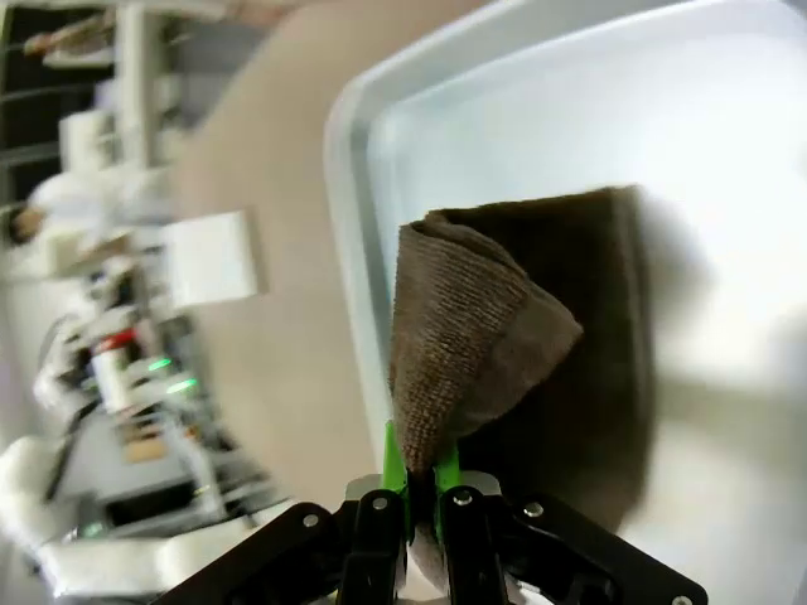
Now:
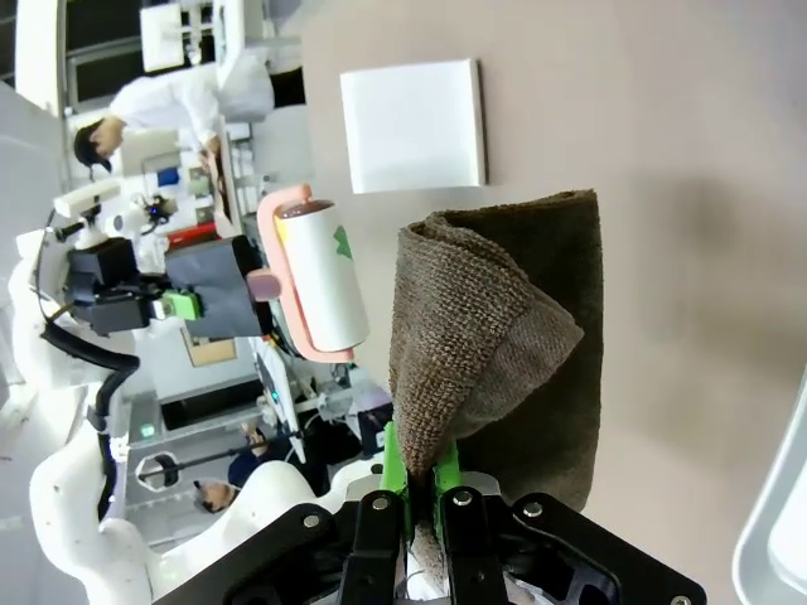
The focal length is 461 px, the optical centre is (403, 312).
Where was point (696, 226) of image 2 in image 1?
[340, 308]
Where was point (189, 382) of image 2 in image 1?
[127, 481]
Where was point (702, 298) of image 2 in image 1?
[351, 354]
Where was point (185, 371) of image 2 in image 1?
[123, 469]
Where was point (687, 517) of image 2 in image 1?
hidden
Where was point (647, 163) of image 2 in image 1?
[317, 271]
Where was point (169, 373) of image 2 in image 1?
[109, 472]
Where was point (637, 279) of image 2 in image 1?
[326, 347]
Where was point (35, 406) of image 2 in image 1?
out of view
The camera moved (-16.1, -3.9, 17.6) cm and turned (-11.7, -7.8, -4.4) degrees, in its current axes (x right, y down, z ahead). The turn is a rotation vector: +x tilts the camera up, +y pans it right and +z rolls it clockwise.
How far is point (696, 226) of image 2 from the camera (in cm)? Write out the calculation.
In image 1: (340, 308)
Lens distortion: too large to triangulate
Depth ≈ 21.7 cm
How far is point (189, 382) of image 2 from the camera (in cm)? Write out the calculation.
In image 1: (127, 481)
Lens distortion: too large to triangulate
Depth ≈ 521.1 cm
